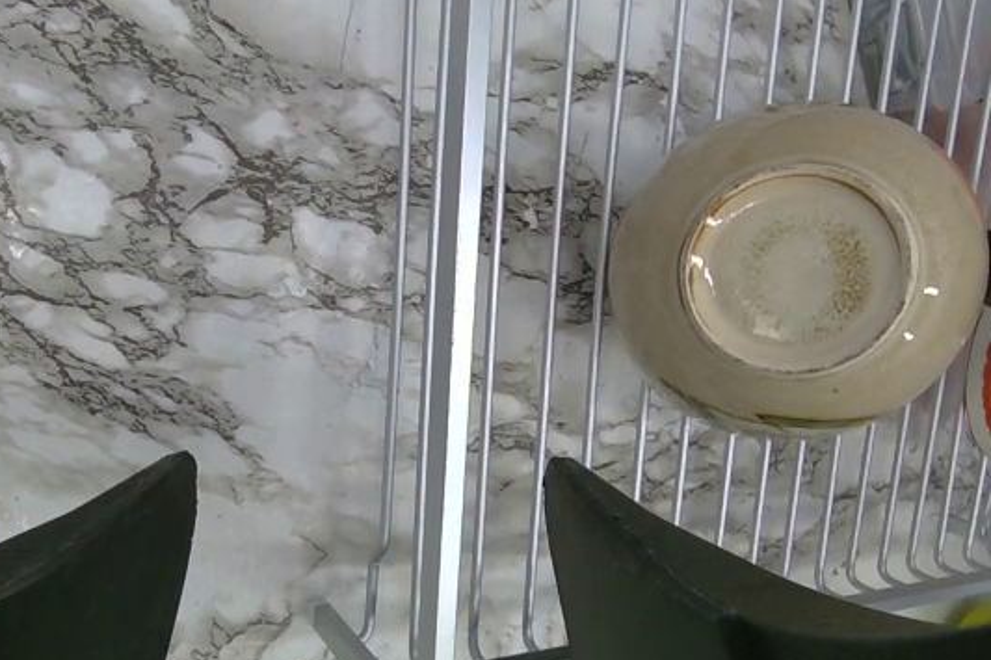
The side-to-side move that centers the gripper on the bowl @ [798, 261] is 4.9 in right.
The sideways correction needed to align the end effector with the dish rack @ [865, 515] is 10.9 in right.
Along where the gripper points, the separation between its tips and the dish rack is 5.1 in.
